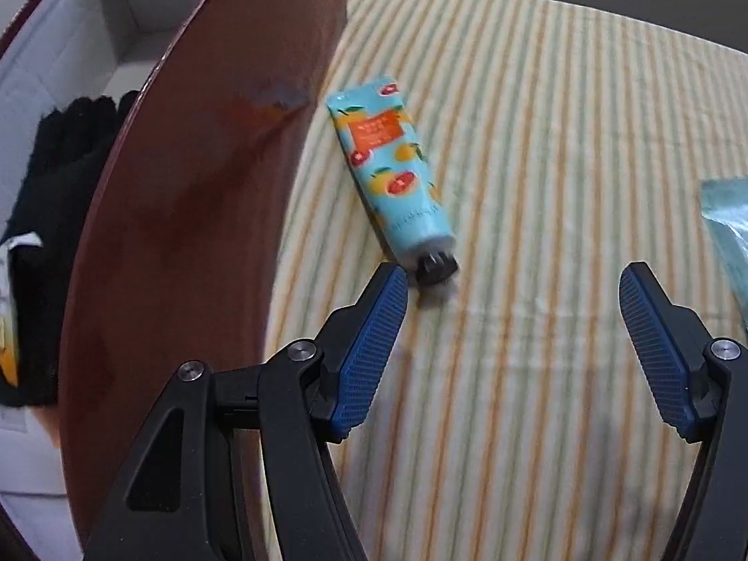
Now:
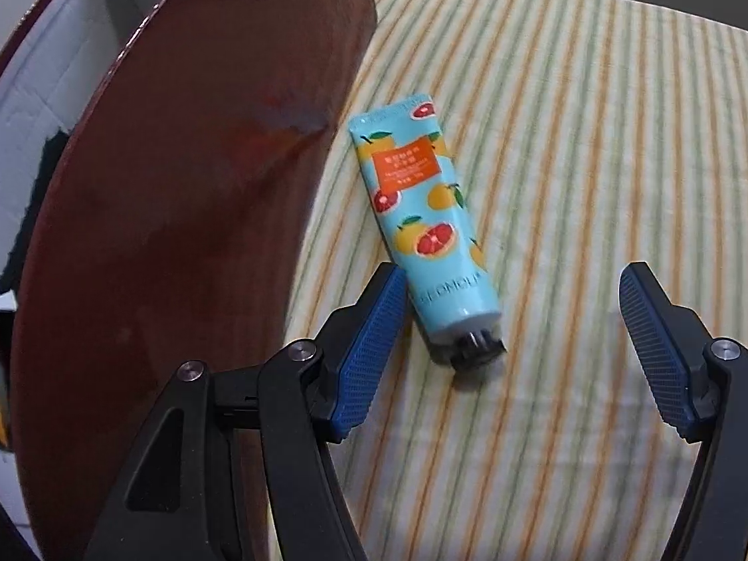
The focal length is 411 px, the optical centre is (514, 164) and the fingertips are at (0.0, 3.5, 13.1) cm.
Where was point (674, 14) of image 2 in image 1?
[598, 13]
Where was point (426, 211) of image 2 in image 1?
[393, 163]
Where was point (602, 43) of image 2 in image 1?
[535, 36]
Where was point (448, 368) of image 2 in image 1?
[414, 290]
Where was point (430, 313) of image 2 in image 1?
[397, 237]
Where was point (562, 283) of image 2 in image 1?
[504, 218]
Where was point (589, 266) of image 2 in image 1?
[525, 206]
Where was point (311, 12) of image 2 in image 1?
[296, 8]
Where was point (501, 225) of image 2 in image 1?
[454, 176]
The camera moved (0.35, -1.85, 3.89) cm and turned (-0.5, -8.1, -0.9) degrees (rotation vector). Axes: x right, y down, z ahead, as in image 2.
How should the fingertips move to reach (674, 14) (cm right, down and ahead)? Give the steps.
Same point in image 1: (598, 13)
Lens distortion: too large to triangulate
Estimated depth ~ 21.3 cm
Right of the camera ~ 9.3 cm
Down from the camera ~ -8.7 cm
From the fingertips = (right, down, depth) - fingertips = (9.3, -8.7, 21.3) - (0.0, 3.5, 13.1) = (9.3, -12.2, 8.2) cm
Between the fingers? no
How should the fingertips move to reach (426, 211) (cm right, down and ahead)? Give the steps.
Same point in image 1: (393, 163)
Lens distortion: small
Corrected for the turn = (393, 163) rotated by (0.5, 8.1, 0.9) degrees = (454, 158)
Disparity in y = 158 - 211 = -53 px
Pixels from centre = 158 - 164 = -6 px
Depth = (focal length * move down - pixels from centre * move ahead) / disparity = (411 * (-1.85) - (-6) * 3.89) / (-53) = (-760.35 - (-23.34)) / (-53) = -737.01 / (-53) = 13.9 cm
Right of the camera = (x - centre x) * depth / focal length = (426 - 514) * 13.9 / 411 = -3.0 cm
Down from the camera = (y - centre y) * depth / focal length = (211 - 164) * 13.9 / 411 = 1.6 cm
From the fingertips = (right, down, depth) - fingertips = (-3.0, 1.6, 13.9) - (0.0, 3.5, 13.1) = (-3.0, -1.9, 0.8) cm
Between the fingers? maybe
